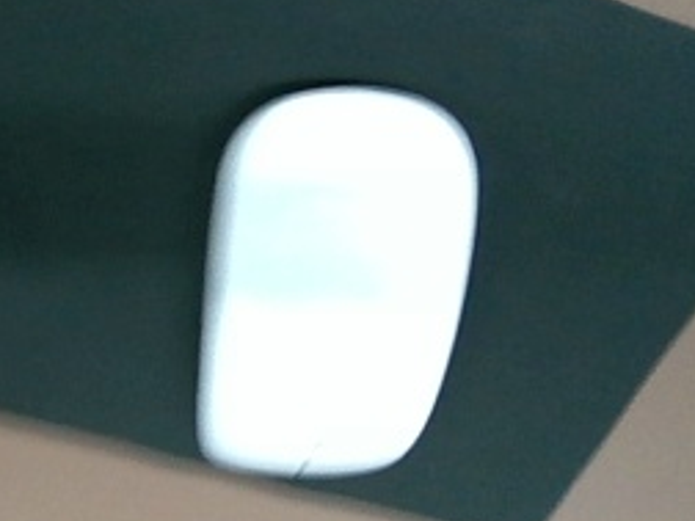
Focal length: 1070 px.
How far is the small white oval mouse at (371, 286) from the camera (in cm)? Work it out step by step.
Real span ≈ 6.4 cm
Edges: (208, 267), (460, 297)
Apparent span = sqrt((460 - 208)^2 + (297 - 267)^2) = 254 px
Distance from the camera = focal length * real span / apparent span = 1070 * 6.4 / 254 = 27.0 cm
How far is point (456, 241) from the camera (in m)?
0.26
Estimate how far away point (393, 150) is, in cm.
25.2
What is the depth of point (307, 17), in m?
0.25
